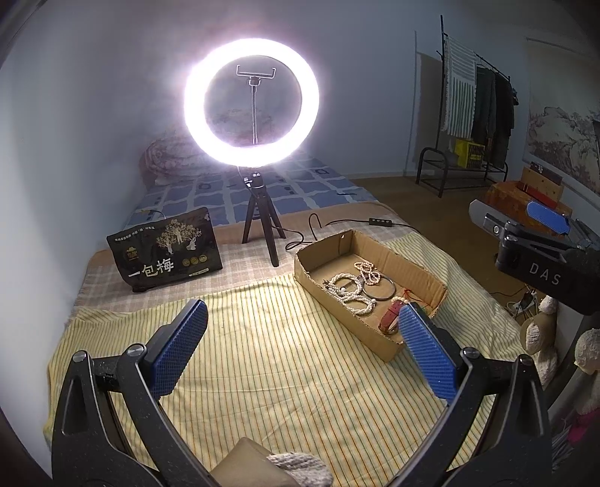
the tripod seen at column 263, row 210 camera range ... 492 millimeters
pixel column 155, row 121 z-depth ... 1095 millimeters
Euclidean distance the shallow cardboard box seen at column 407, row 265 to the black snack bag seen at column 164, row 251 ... 493 millimeters
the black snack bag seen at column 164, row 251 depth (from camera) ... 421 millimeters
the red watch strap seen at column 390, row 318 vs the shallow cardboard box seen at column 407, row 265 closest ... the red watch strap
